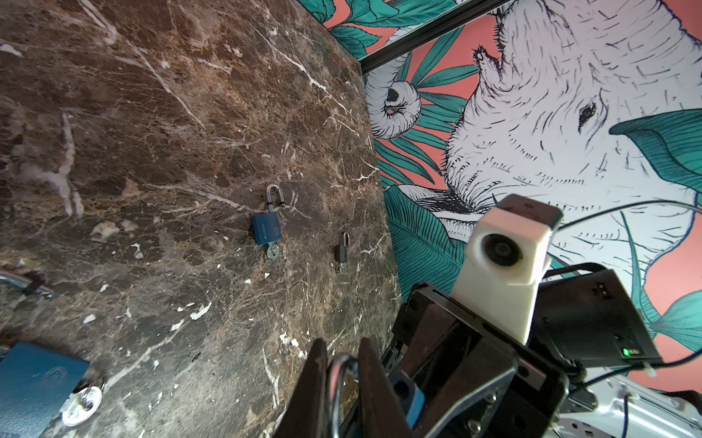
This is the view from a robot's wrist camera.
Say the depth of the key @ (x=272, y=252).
about 31.8 centimeters
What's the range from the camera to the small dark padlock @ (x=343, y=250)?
about 46.2 centimeters
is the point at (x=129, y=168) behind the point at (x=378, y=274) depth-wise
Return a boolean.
false
